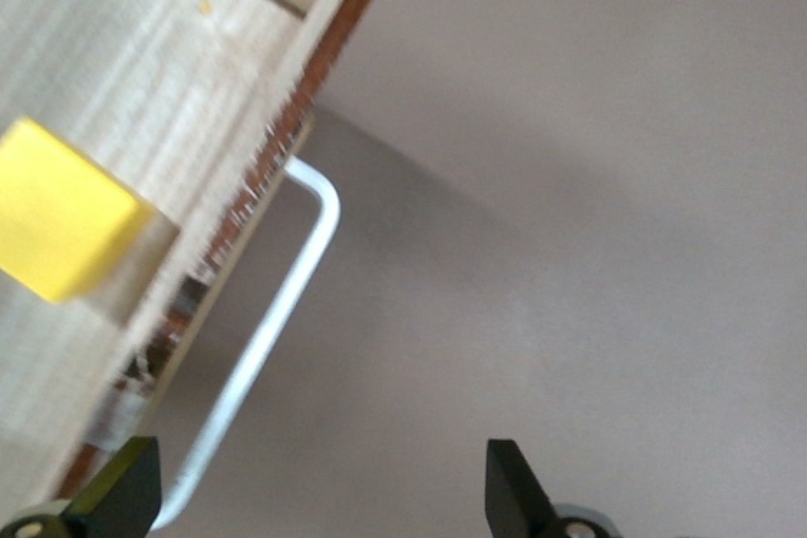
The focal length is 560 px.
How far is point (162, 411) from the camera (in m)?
0.366
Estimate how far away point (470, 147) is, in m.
0.402
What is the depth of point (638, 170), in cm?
42.3
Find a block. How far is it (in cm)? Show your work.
Location: (45, 210)
Edge pixels: (3, 271), (85, 157)
Size in the image = √((85 - 3)² + (271 - 157)²) = 140 px
Physical size ≈ 5.0 cm
Distance from the camera = focal length · physical size / size in the image = 560 · 5.0 / 140 = 20.0 cm
